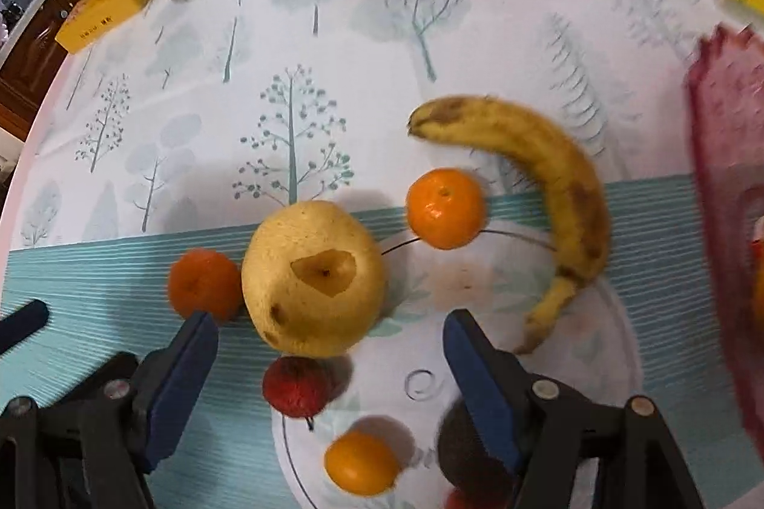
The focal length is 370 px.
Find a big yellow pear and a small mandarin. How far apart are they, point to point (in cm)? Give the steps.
Big yellow pear: at (314, 277), depth ≈ 15.8 cm
Small mandarin: at (445, 209), depth ≈ 16.7 cm
Offset in the image plane ≈ 6.7 cm
Depth offset = 16.7 − 15.8 = 0.9 cm
Straight-line distance = √(offset in the image plane² + depth offset²) = √(6.7² + 0.9²) = 6.8 cm
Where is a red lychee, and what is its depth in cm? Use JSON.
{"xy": [296, 387], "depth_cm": 16.0}
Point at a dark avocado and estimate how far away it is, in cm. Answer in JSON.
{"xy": [468, 459], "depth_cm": 11.1}
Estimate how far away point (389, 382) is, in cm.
17.5
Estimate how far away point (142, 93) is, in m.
0.333
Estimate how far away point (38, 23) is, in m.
0.955
